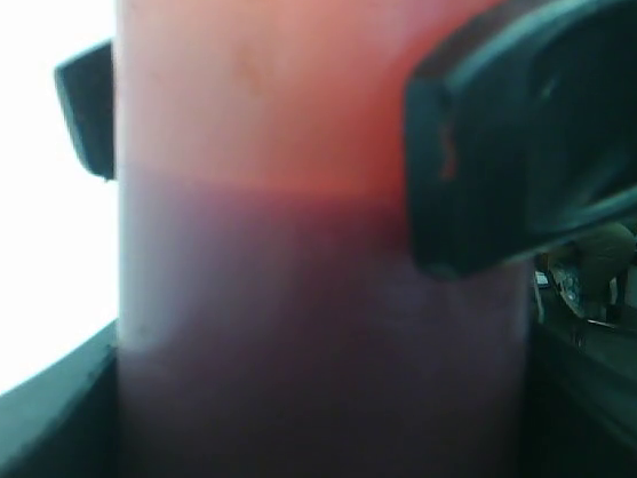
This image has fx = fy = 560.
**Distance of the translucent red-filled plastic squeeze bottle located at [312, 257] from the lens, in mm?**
roughly 78 millimetres

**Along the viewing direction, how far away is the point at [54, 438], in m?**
roughly 0.08 metres

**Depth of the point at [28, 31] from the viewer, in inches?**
roughly 19 inches

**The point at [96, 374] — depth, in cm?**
roughly 9 centimetres

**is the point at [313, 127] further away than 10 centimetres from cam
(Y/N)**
N

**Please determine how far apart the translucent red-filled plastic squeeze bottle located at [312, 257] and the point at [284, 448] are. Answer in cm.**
roughly 3 centimetres

